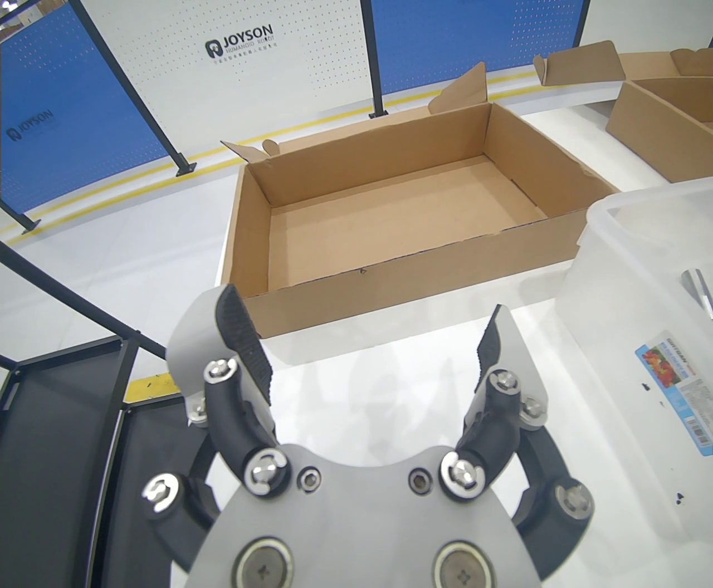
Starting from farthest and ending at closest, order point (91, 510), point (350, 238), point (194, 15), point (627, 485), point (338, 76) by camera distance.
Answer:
point (338, 76) → point (194, 15) → point (91, 510) → point (350, 238) → point (627, 485)

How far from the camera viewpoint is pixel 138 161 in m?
1.528

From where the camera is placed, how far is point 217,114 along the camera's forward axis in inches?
59.60

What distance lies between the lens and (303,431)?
0.651 ft

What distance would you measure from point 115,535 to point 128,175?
1827 mm

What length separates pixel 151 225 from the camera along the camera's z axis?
1.311m

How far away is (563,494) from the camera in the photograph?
6.4 cm

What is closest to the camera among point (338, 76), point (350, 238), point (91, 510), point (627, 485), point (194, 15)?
point (627, 485)

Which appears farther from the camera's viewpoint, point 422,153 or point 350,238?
point 422,153

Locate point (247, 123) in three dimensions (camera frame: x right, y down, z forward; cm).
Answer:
(-62.6, -104.6, 159.6)

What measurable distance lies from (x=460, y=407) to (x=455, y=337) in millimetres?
56

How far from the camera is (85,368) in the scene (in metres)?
0.499

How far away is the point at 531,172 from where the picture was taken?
0.964ft

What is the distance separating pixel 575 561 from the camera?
12.8cm

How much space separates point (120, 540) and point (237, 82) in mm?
1967

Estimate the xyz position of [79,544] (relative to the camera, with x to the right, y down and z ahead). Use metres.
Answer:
(-0.378, 0.351, 0.319)

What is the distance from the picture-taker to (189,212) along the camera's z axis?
1327 millimetres

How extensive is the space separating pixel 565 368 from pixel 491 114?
316mm

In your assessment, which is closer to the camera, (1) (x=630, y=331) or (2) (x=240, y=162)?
(1) (x=630, y=331)

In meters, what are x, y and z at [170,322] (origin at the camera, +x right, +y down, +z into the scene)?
(-0.630, 0.099, 0.925)

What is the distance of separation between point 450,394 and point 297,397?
11.9cm

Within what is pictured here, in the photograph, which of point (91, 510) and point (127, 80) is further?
point (127, 80)

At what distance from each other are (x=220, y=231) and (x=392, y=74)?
54.40 inches
